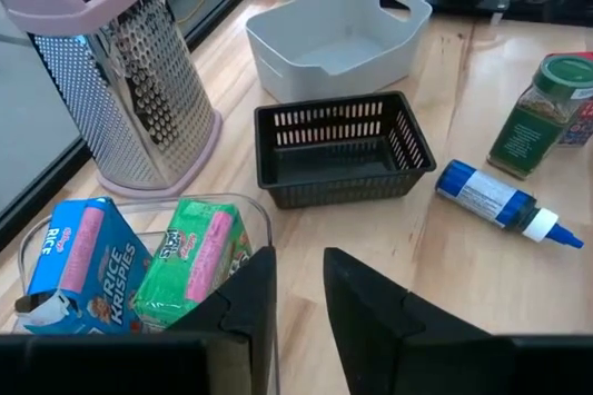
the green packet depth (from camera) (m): 0.196
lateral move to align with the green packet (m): left by 0.046
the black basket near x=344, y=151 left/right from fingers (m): right by 0.073
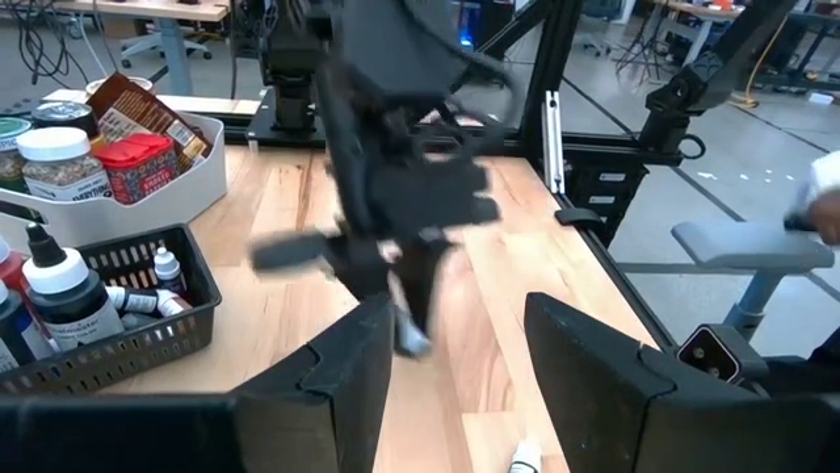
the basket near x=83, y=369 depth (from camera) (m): 0.267
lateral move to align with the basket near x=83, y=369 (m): left by 0.226
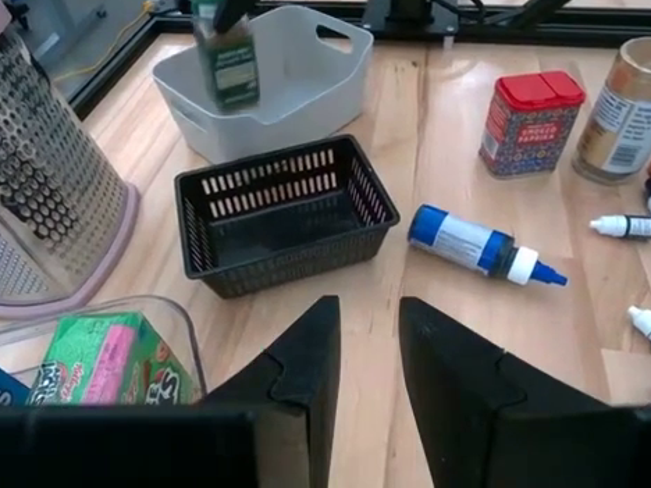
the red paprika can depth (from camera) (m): 0.368
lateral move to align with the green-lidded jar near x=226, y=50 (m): left by 0.100
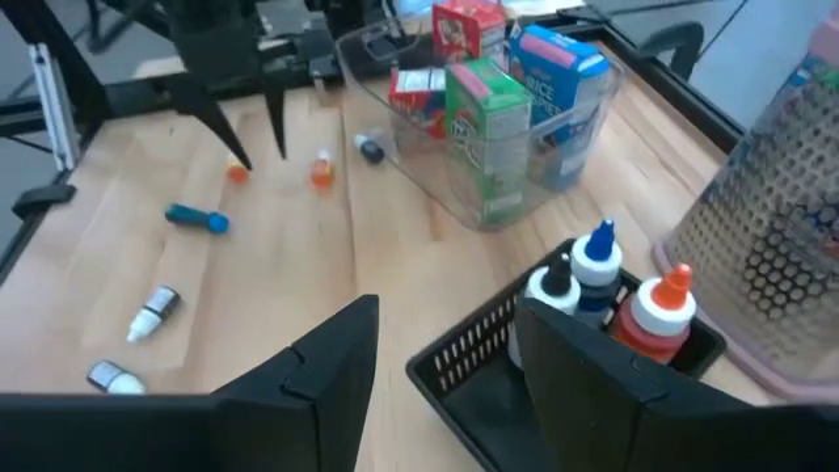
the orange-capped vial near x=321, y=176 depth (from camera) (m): 0.444
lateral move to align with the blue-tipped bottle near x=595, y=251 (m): right by 0.088
